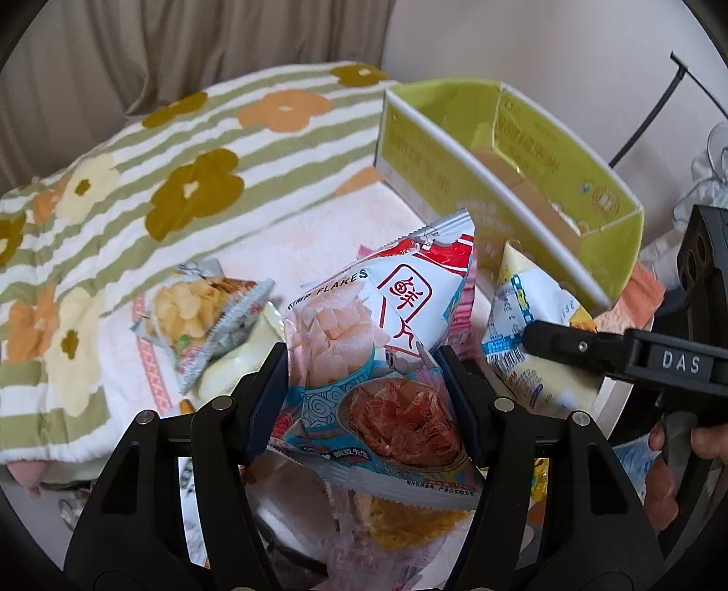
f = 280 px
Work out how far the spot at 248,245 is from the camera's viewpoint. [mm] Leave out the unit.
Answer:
284
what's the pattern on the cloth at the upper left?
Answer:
It has green and white stripes with big flowers in orange, mustard and cream.
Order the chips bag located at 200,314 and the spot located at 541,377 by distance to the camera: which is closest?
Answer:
spot located at 541,377
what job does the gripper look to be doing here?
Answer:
picking up snack bags
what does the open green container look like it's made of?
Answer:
It looks like printed cardboard.
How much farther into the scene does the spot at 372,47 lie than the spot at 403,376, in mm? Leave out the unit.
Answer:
958
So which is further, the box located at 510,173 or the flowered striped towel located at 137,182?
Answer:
flowered striped towel
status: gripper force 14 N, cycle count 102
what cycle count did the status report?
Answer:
The reported cycle count is 102.
